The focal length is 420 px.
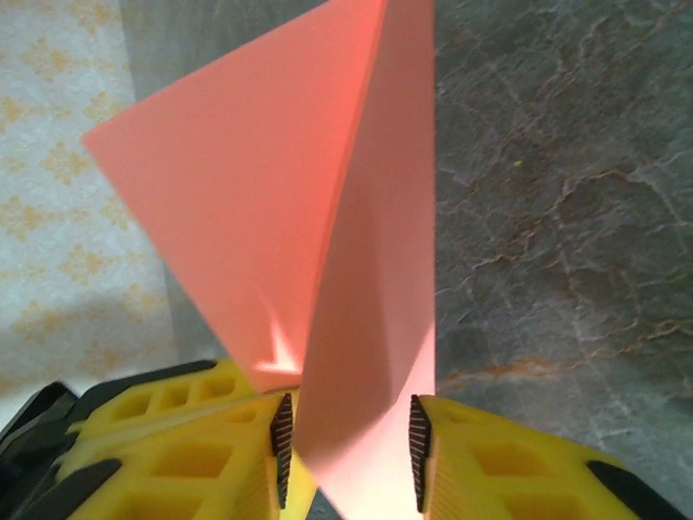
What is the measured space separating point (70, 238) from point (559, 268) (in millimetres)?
654

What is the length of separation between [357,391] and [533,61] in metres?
0.095

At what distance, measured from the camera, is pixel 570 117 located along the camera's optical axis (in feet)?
0.324

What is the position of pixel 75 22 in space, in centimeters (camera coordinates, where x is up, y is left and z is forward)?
(33.0, 38.9, 59.1)

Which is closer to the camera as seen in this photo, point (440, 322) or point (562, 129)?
point (562, 129)

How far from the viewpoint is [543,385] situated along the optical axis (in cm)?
11.6

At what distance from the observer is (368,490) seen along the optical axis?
0.118m

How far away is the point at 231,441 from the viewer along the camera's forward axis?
71mm

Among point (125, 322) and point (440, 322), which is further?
point (125, 322)

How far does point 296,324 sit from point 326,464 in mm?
38

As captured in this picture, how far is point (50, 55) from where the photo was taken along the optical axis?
57.5 centimetres

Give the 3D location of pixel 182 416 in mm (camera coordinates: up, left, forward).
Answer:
(-43, 45, 113)

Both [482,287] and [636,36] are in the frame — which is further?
[482,287]

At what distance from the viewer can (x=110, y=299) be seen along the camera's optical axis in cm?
61.2

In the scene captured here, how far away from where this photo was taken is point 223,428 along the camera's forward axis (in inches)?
2.94

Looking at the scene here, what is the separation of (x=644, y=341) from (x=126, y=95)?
0.715m

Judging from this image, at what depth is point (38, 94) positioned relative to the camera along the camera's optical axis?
1.862 feet
